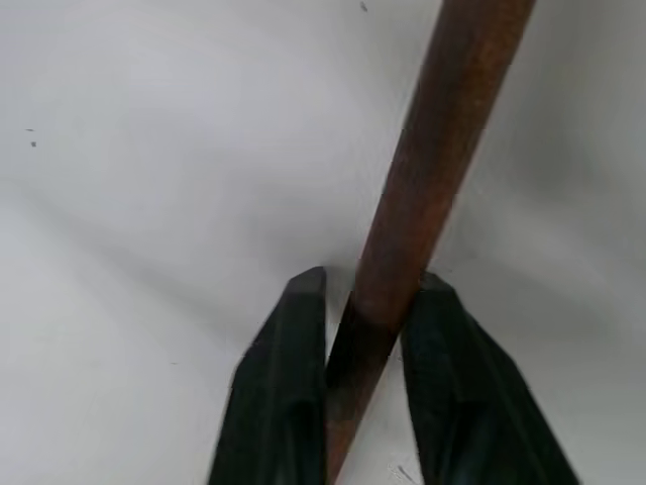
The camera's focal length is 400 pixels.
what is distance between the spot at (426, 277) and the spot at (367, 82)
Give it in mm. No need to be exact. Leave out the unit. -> 44
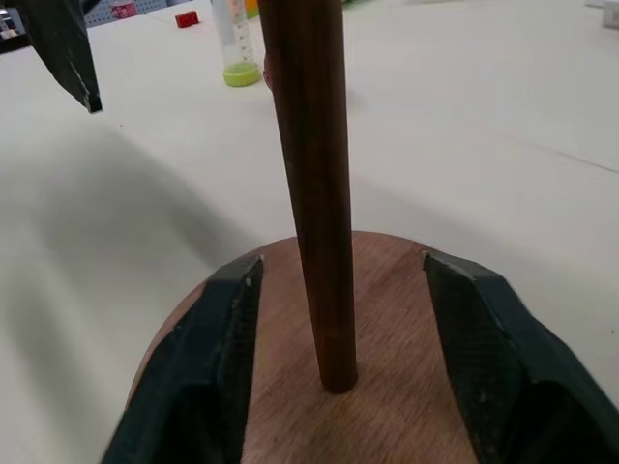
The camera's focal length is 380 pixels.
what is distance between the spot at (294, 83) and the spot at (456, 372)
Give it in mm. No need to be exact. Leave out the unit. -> 66
